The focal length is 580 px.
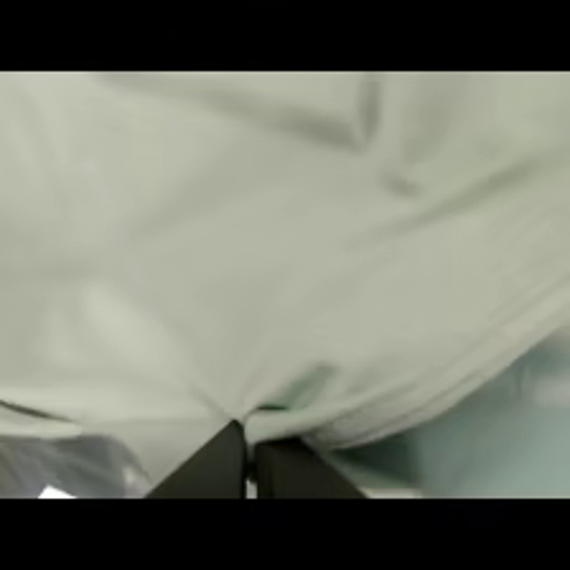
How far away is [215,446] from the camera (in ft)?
0.53

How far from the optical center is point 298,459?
0.15 metres
